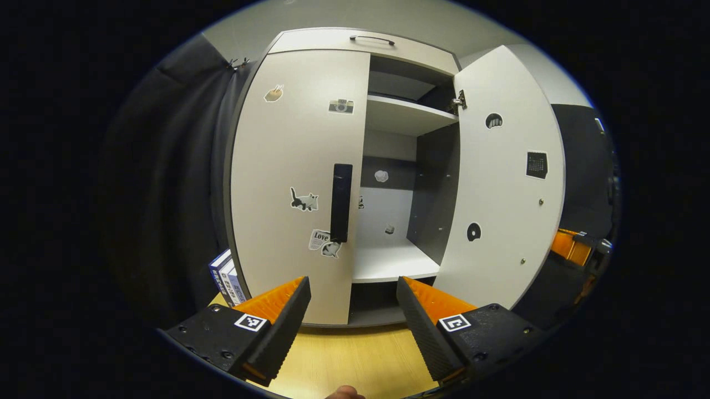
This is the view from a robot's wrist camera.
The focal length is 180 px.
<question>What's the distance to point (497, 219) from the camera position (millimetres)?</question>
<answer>238</answer>
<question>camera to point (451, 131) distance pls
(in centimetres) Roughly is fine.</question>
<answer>38</answer>
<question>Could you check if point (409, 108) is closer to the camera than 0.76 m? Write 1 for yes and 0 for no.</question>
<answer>1</answer>
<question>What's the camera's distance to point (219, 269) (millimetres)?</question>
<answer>397</answer>
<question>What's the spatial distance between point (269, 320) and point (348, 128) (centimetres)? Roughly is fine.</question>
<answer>32</answer>
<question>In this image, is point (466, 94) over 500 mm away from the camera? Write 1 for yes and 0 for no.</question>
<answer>0</answer>
